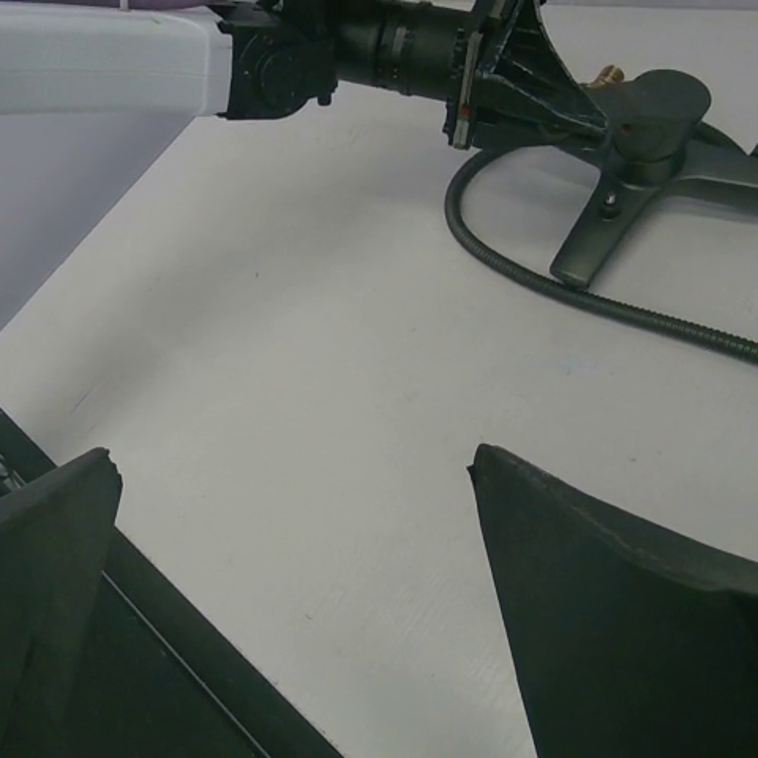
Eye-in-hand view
Tell me the sideways offset of the fitting seen at x=648, y=119 relative to the end effector. Answer: right by 231 mm
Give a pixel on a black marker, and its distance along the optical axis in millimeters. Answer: There isn't a black marker in this view.
